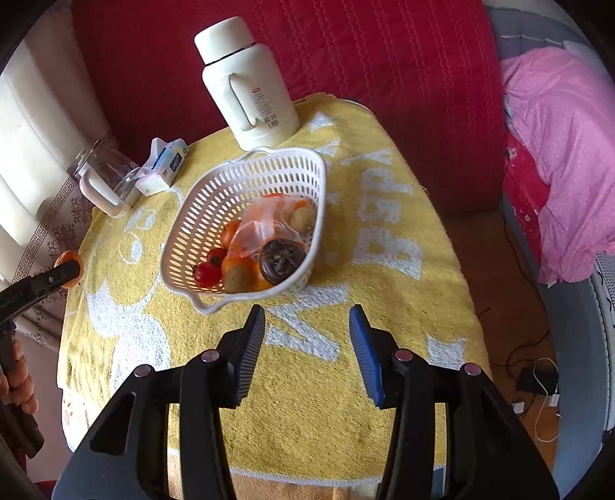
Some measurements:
(1) Compute the depth of the point at <149, 215> in camera coordinates.
Solution: about 39.0 cm
(2) Depth of the point at <451, 306> from the viewer?
Solution: about 17.9 cm
(3) how about the point at <316, 199>, is it farther than 10 cm from the camera
True or false?
Solution: true
(4) Which is nearer to us in this shot, the point at <191, 139> or the point at <338, 259>?
Solution: the point at <338, 259>
